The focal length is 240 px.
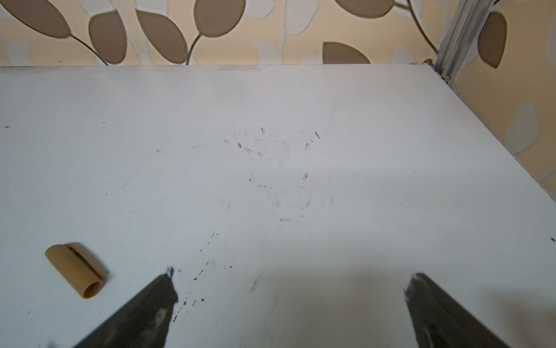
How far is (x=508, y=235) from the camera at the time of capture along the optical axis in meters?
0.200

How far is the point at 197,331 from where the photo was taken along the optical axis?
0.172 meters

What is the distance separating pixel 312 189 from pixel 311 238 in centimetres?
5.0

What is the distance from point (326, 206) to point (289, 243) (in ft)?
0.161

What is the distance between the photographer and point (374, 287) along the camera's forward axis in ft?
0.596

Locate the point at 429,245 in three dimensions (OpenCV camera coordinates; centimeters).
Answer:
(12.8, 5.6, 19.9)

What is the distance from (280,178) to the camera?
0.255 metres

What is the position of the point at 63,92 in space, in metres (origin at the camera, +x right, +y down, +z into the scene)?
(-0.342, -0.124, 0.392)

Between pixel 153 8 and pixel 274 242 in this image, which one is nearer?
pixel 274 242

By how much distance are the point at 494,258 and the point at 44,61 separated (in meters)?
0.763

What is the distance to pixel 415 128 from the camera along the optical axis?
0.977 ft

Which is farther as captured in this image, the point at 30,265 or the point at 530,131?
the point at 530,131

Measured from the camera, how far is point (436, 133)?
28.9 cm

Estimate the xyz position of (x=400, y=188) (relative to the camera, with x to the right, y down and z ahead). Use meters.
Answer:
(0.126, 0.013, 0.237)

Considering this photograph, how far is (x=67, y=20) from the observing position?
43.4cm

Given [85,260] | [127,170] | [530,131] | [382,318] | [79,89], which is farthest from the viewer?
[79,89]

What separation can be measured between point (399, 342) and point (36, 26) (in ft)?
2.282

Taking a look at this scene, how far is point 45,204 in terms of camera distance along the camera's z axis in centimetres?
24.9

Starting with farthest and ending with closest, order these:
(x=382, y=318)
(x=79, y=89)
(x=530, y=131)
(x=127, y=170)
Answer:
1. (x=79, y=89)
2. (x=530, y=131)
3. (x=127, y=170)
4. (x=382, y=318)

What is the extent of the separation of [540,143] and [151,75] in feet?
1.955

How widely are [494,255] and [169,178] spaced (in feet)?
1.008

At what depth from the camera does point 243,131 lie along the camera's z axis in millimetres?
309

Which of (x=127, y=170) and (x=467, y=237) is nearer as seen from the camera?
(x=467, y=237)
